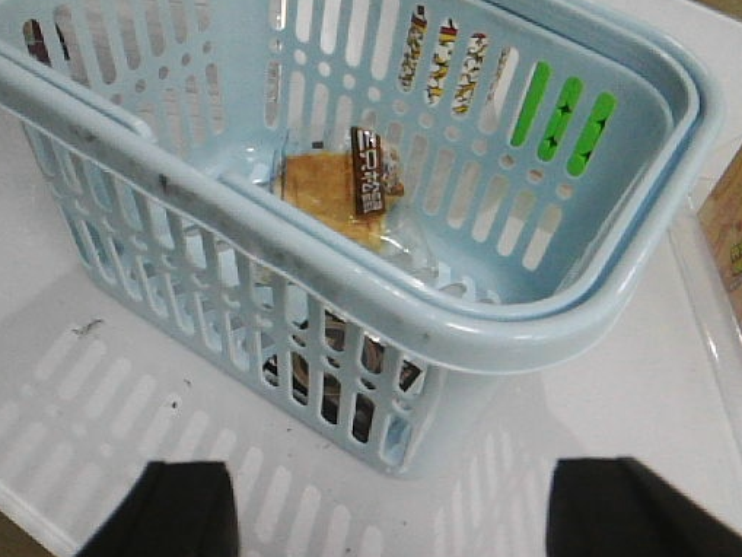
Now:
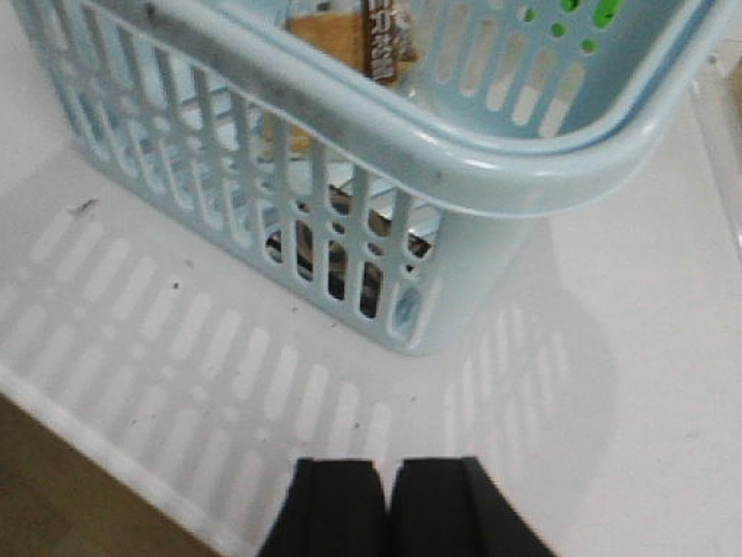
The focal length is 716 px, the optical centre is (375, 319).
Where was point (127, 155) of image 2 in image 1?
[132, 278]
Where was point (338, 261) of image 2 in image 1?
[333, 386]
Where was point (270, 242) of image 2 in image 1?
[267, 366]
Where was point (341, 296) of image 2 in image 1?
[335, 421]
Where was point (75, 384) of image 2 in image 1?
[69, 504]
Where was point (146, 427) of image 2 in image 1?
hidden
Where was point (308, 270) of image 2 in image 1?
[303, 394]
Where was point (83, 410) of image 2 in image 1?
[76, 532]
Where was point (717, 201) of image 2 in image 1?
[694, 328]
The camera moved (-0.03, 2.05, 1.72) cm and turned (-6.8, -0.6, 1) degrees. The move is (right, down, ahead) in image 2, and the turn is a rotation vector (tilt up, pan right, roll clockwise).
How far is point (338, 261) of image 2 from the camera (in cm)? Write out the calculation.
Match in image 1: (333, 386)
Lens distortion: small
Without the rotation = (333, 386) rotated by (6.8, 0.6, -1) degrees = (341, 301)
Disparity in y = 301 − 261 = 40 px
Pixels from centre = 301 − 319 = -18 px
Depth = (focal length × move down − pixels from centre × move ahead) ÷ disparity = (716 × 2.05 − (-18) × 1.72) ÷ 40 = (1467.8 − (-30.96)) ÷ 40 = 1498.76 ÷ 40 = 37.5 cm
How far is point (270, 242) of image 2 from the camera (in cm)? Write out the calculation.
Match in image 1: (267, 366)
Lens distortion: small
Without the rotation = (267, 366) rotated by (6.8, 0.6, -1) degrees = (275, 283)
Disparity in y = 283 − 242 = 41 px
Pixels from centre = 283 − 319 = -36 px
Depth = (focal length × move down − pixels from centre × move ahead) ÷ disparity = (716 × 2.05 − (-36) × 1.72) ÷ 41 = (1467.8 − (-61.92)) ÷ 41 = 1529.72 ÷ 41 = 37.3 cm
